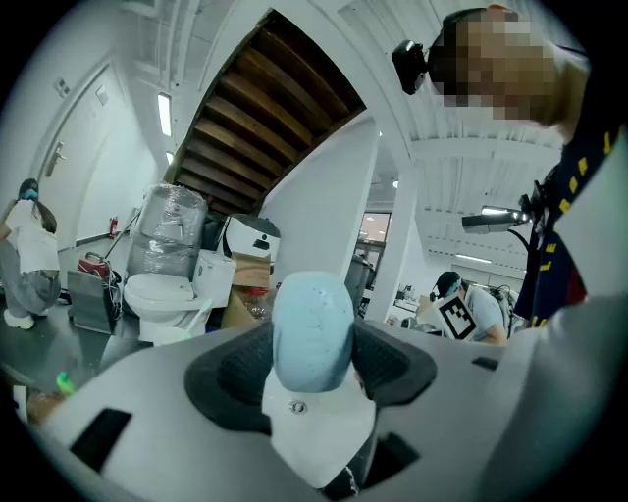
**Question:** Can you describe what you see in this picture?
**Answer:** A fisheye view of a bright white indoor workspace shows a rounded light blue object up close in the centre, with a wooden staircase, a toilet, stored items and several people around it.

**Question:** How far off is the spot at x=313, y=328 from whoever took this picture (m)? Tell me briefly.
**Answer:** The depth of the spot at x=313, y=328 is 0.08 metres.

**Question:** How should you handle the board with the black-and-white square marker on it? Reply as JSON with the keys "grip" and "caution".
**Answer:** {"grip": "hold it by its edges", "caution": "avoid covering, bending or scratching the printed marker"}

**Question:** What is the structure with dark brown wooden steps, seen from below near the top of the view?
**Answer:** It is a staircase.

